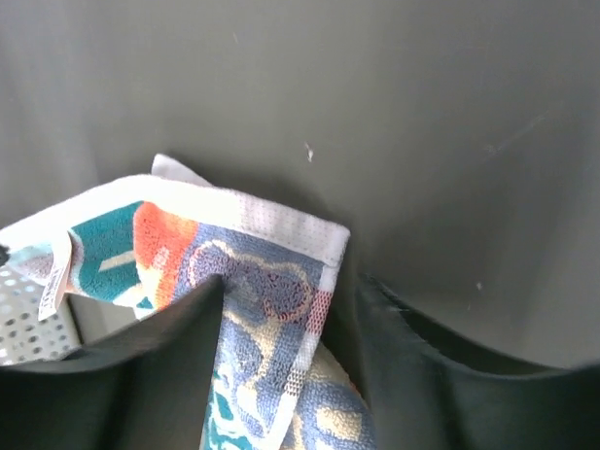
camera-nearest of the surface at [157, 341] and the surface at [30, 9]	the surface at [157, 341]
the surface at [172, 249] range from camera	0.170 m
the surface at [537, 294] observed depth	0.112 m
distance the surface at [157, 341] to the surface at [172, 249]	0.094 m
